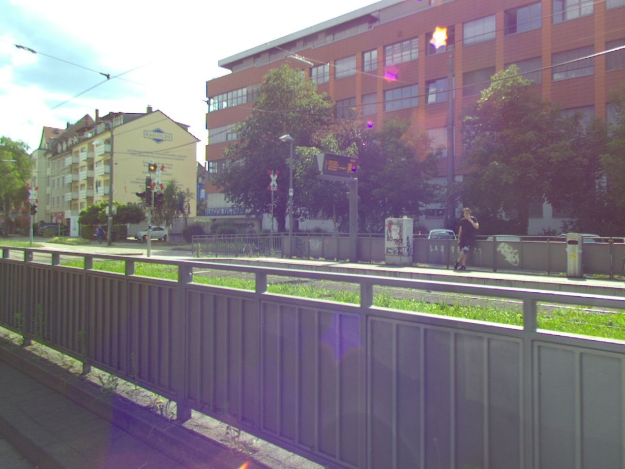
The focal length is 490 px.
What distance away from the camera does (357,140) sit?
99.6 feet

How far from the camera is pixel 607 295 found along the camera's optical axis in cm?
935

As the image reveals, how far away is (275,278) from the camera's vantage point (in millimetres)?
15003

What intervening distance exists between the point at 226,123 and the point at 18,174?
39.5 m

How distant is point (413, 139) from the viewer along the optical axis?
2916cm

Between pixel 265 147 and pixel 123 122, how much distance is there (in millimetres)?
42001

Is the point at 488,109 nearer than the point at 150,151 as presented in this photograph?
Yes

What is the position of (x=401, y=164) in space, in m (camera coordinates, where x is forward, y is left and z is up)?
(28.53, -5.23, 4.03)

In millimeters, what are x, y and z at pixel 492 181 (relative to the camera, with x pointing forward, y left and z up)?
(24043, -9000, 2566)

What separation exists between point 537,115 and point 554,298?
16.8 metres

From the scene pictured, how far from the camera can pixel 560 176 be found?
2388 cm

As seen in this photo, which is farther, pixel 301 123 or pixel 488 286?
pixel 301 123

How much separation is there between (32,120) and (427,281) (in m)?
33.9

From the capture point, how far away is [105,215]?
51.2 meters

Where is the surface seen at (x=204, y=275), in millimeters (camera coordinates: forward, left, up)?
(15428, 3349, -1225)

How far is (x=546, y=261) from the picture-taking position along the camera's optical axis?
1239 cm

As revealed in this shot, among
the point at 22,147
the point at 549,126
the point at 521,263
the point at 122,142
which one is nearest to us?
the point at 521,263

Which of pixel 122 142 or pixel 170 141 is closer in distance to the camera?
pixel 122 142

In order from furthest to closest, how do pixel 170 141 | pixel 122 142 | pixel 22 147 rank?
pixel 22 147 → pixel 170 141 → pixel 122 142

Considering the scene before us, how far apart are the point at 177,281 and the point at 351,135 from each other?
2056 centimetres

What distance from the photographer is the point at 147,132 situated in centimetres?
7059

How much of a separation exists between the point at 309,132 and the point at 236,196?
7.75 metres

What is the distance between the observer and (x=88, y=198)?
243 ft
